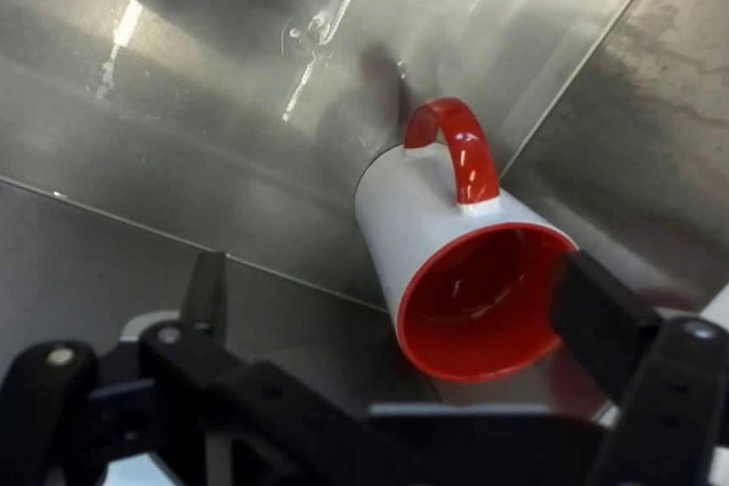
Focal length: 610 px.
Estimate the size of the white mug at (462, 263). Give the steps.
Physical size ~ 13.4 cm
Opposite edges: (378, 156), (536, 358)
Size in the image = sqrt((536 - 378)**2 + (358 - 156)**2) = 256 px
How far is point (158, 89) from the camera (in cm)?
31.9
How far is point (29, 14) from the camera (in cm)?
29.2
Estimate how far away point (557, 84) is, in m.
0.352
